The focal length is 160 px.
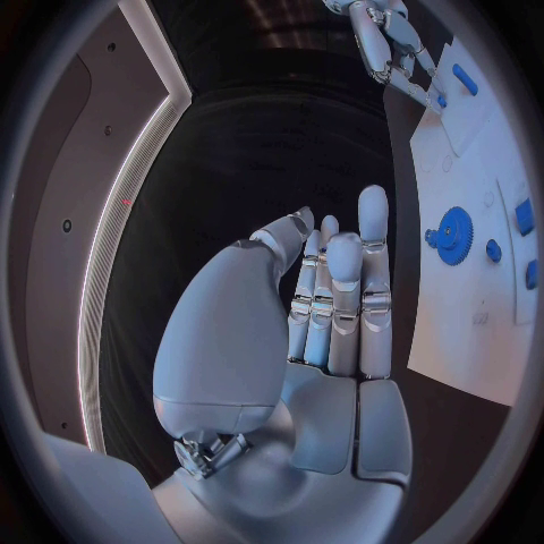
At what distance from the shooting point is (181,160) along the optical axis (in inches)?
30.33

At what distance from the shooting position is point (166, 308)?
64.4 centimetres

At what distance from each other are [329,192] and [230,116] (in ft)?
2.421

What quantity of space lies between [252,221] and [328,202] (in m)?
0.309

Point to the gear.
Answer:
[456, 236]

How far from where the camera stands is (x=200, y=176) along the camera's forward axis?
711 millimetres

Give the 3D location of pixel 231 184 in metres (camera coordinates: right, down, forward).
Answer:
(-0.194, -0.334, 0.658)

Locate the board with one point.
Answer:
(477,305)

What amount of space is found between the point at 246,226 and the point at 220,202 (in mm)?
178

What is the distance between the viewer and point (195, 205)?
2.253 feet

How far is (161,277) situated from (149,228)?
0.306 metres

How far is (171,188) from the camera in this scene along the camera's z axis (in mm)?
749

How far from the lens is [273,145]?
0.643 m

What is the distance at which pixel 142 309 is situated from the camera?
67.3cm

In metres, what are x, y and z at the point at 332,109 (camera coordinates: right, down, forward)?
(0.318, -0.707, 0.610)

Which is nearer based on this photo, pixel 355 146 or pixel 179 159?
pixel 355 146

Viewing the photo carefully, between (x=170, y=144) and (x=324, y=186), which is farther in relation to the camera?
(x=170, y=144)

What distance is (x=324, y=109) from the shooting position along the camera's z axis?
2.031 feet

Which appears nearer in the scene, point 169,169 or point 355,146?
point 355,146
